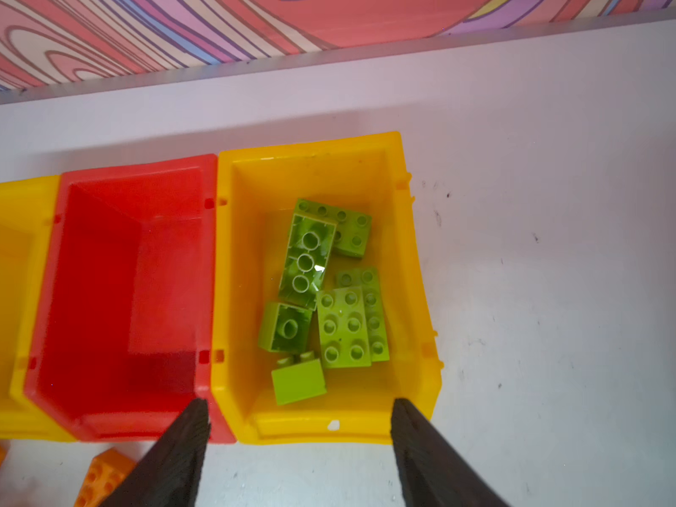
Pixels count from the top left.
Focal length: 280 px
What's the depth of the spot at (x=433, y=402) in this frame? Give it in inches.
approx. 6.5 inches
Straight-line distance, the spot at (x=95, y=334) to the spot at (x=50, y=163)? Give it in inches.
approx. 8.6 inches
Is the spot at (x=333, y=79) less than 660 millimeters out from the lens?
yes
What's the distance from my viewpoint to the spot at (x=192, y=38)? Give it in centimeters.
approx. 29.1 centimeters
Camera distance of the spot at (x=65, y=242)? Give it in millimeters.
approx. 170 millimeters
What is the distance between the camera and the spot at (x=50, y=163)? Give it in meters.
approx. 0.271 meters
